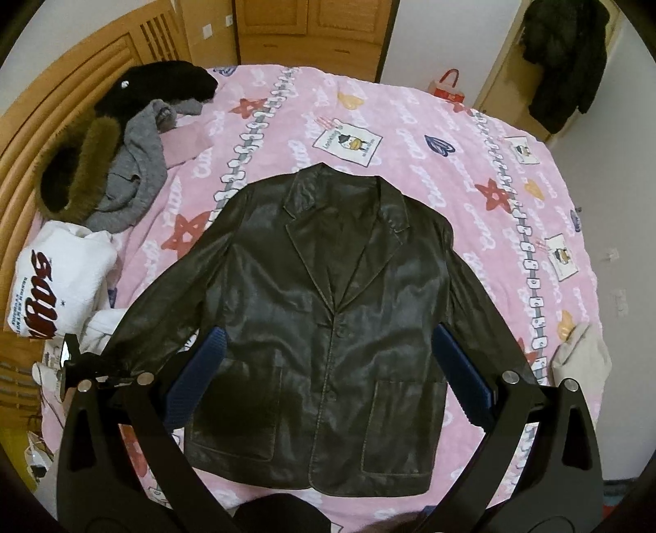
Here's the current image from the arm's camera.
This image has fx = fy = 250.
1. distance the dark leather jacket seen at [324, 328] and the pink patterned bed seen at [410, 123]
Use centimeters. Reply in plain English.
approx 81.4 cm
2. Find the depth of the dark leather jacket seen at [324, 328]. Use centimeters. Reply in plain English.
Close to 49.5 cm.
3. Can you tell how far the spot at pixel [162, 185] is from the camera, in centimeters? Reply in plain English.
57.5 cm, roughly.
4. When you look at this picture and think about how far things are from the camera, which would you say is nearer, the spot at pixel [332, 308] or the pink patterned bed seen at [410, 123]? Reply in plain English.
The spot at pixel [332, 308], I think.
5. the depth at the spot at pixel [488, 318], in centimeters? Reply in plain English.
52.3 cm or so.
